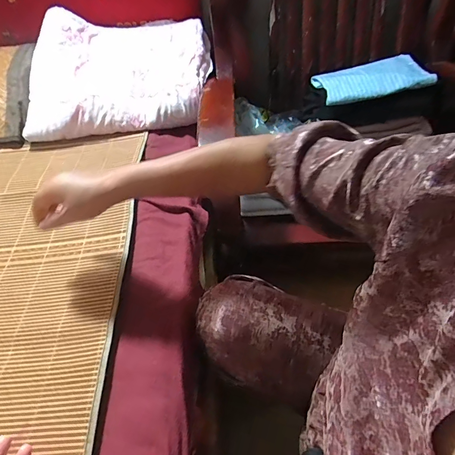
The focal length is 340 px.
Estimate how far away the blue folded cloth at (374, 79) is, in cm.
82.1
